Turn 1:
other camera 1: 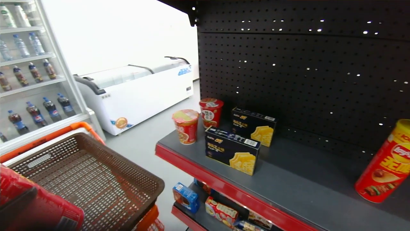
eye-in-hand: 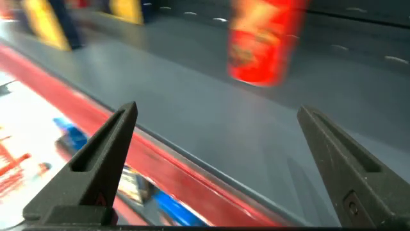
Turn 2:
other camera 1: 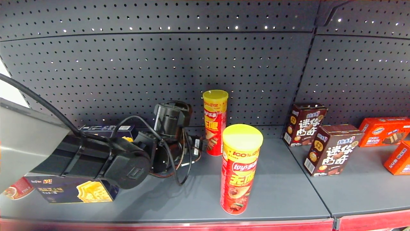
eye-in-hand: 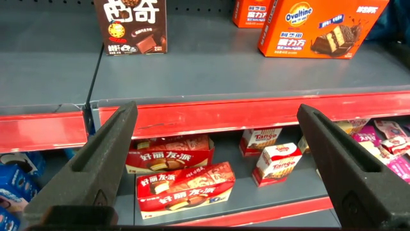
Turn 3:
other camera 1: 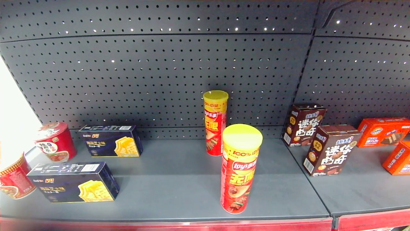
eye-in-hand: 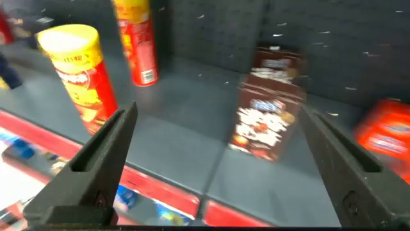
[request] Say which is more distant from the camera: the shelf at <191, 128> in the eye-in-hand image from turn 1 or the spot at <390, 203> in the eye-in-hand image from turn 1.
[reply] The shelf at <191, 128> in the eye-in-hand image from turn 1.
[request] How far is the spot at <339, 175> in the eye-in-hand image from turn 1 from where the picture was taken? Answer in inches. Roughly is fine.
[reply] 3 inches.
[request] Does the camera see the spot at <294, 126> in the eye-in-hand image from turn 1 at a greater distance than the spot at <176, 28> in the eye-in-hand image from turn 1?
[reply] No.
